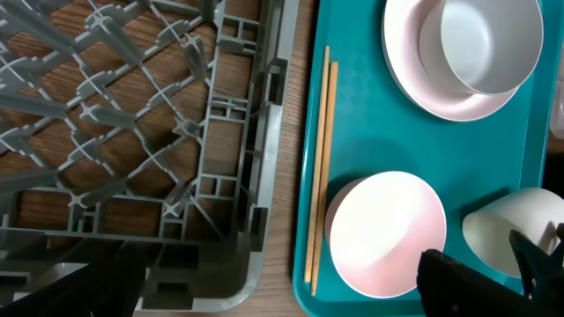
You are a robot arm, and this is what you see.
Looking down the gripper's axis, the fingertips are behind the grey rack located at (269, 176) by 8.7 cm.
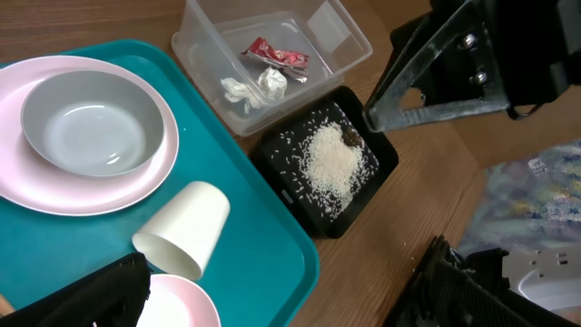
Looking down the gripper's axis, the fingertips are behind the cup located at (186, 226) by 15.1 cm.
